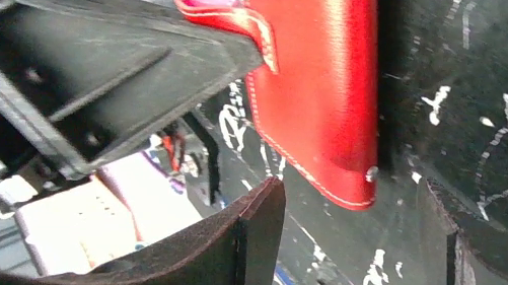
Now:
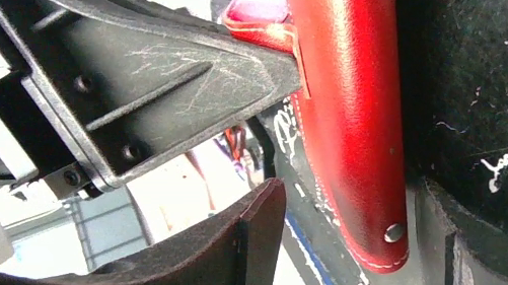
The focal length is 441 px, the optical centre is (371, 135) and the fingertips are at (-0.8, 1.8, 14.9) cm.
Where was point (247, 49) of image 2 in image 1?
[207, 33]
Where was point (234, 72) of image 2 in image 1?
[195, 55]
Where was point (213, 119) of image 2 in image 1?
[177, 100]
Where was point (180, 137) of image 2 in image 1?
[145, 119]
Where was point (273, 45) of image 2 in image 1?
[231, 28]
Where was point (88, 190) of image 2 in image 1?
[57, 180]
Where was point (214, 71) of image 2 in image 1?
[174, 55]
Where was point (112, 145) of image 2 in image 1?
[74, 134]
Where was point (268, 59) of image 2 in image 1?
[227, 41]
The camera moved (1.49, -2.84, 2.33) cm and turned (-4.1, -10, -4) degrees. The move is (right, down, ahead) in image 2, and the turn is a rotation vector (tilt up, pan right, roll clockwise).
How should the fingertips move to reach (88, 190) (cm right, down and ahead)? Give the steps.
Match in image 1: (57, 180)
Lens distortion: small
With the camera's turn undone = (57, 180) rotated by (4.1, 10, 4) degrees = (161, 128)
Disparity in x = 161 − 88 = 73 px
Pixels from centre = 161 − 371 = -210 px
Depth = (focal length × move right − pixels from centre × move ahead) / disparity = (441 × 1.49 − (-210) × 2.33) / 73 = (657.09 − (-489.3)) / 73 = 1146.39 / 73 = 15.7 cm
Right of the camera = (x − centre x) × depth / focal length = (88 − 371) × 15.7 / 441 = -10.1 cm
Down from the camera = (y − centre y) × depth / focal length = (190 − 135) × 15.7 / 441 = 2.0 cm
Offset = (right, down, depth) − fingertips = (-10.1, 2.0, 15.7) − (-0.8, 1.8, 14.9) = (-9.3, 0.2, 0.8) cm
Between the fingers? no
